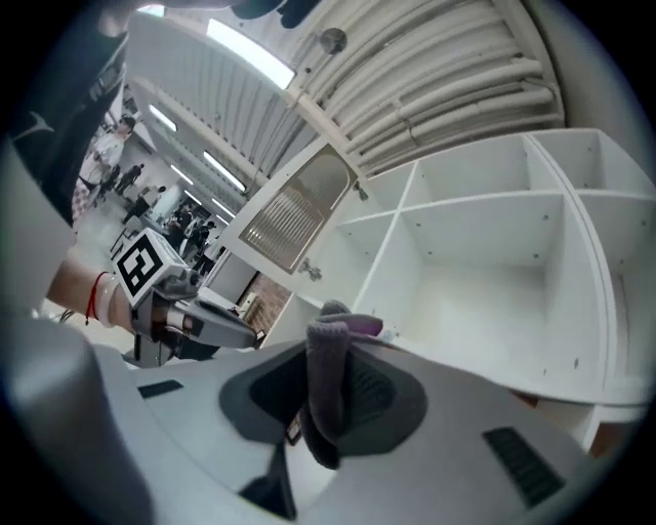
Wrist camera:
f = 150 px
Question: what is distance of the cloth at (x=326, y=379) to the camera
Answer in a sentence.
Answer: The camera is 8.7 cm from the cloth at (x=326, y=379).

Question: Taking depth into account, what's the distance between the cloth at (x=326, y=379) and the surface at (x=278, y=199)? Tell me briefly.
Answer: Somewhere around 52.4 cm.

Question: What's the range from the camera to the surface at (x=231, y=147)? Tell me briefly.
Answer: Approximately 217.9 cm.

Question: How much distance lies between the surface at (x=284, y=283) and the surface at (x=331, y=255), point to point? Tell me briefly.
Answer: Roughly 21.4 cm in a straight line.

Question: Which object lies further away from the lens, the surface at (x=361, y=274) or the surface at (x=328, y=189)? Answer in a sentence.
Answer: The farther one is the surface at (x=361, y=274).

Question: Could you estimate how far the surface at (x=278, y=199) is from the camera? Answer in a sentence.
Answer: Its depth is about 48.5 cm.

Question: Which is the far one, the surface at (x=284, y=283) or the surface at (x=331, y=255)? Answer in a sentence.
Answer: It would be the surface at (x=331, y=255).

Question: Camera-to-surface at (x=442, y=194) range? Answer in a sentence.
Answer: It's 54.5 cm away.

